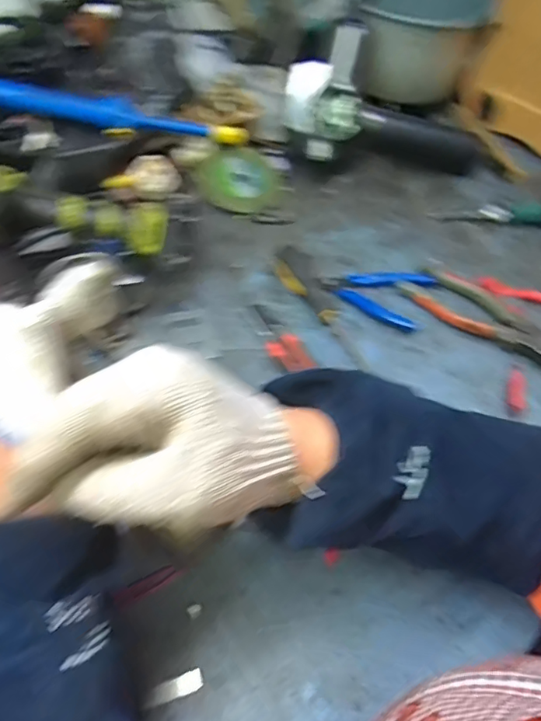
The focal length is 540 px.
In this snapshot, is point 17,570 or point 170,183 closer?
point 17,570

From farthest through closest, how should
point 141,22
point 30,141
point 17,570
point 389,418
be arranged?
point 141,22 > point 30,141 > point 389,418 > point 17,570

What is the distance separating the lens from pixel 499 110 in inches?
30.67

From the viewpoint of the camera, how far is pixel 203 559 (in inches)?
16.24

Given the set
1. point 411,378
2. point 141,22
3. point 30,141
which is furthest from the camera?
point 141,22

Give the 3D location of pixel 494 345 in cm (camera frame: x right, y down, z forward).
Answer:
(22.0, -1.5, 52.8)

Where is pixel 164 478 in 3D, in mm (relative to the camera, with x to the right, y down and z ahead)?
(-47, 52, 238)

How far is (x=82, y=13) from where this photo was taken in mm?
641

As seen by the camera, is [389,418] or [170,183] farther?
[170,183]

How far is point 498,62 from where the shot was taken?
79.1 cm

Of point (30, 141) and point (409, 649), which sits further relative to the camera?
point (30, 141)

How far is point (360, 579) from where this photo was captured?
400mm

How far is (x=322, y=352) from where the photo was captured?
0.532 m

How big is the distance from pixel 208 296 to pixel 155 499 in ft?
1.218

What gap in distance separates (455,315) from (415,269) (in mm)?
76

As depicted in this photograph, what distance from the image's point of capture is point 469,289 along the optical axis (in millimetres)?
568

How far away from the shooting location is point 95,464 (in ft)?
0.777

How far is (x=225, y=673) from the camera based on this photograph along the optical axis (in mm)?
372

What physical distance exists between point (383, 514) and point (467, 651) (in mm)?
155

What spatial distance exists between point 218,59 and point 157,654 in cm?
71.6

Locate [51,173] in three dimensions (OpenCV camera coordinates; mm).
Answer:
(-234, -200, 575)

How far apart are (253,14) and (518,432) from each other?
73.0 centimetres

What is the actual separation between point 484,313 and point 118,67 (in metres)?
0.526
